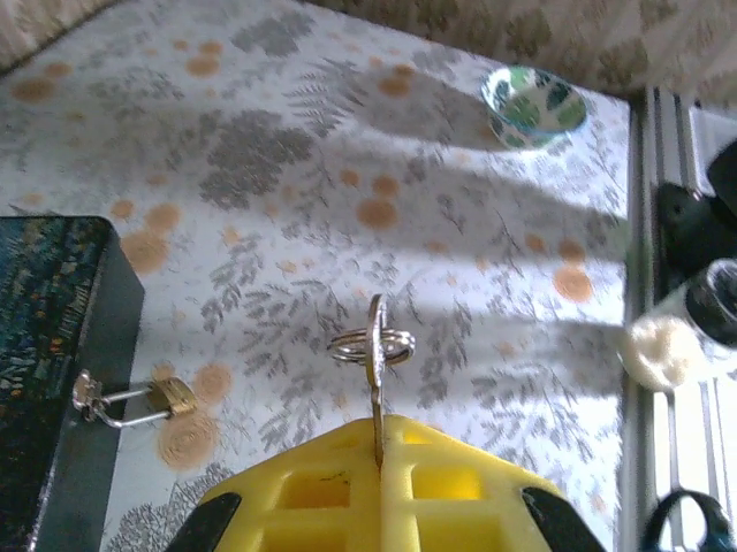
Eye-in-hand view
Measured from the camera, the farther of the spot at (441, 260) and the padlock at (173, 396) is the spot at (441, 260).
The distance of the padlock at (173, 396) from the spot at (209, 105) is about 35.0 centimeters.
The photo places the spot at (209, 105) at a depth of 51.2 centimeters.
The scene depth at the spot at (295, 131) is 50.5 centimeters.
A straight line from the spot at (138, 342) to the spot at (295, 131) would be 28.3 centimeters long.
